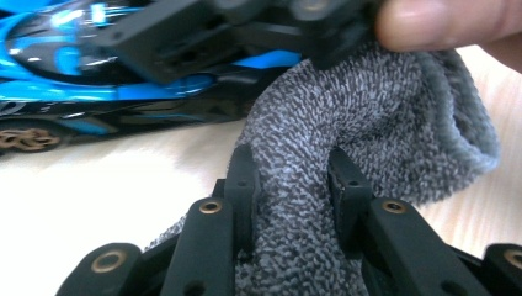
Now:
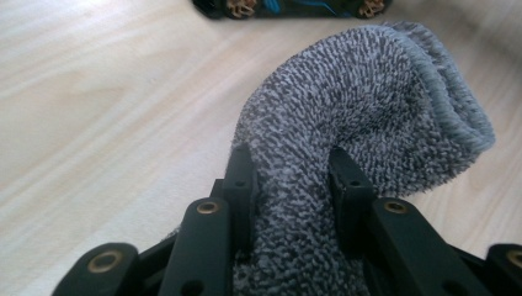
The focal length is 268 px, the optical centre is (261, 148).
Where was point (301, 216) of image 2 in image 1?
moved
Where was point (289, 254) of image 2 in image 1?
moved
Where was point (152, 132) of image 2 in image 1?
out of view
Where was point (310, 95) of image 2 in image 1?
moved
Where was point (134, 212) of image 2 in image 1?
out of view
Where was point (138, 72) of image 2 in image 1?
out of view
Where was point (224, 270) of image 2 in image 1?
on the gripper
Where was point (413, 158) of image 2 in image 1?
moved
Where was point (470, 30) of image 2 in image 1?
hidden
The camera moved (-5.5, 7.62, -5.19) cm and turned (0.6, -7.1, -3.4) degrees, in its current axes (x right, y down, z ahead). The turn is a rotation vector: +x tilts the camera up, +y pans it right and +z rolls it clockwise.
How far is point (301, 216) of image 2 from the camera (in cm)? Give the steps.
Match in image 1: it moved, so can't triangulate
Depth ≈ 6.5 cm
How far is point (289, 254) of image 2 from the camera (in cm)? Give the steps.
Match in image 1: it moved, so can't triangulate
Depth ≈ 6.1 cm
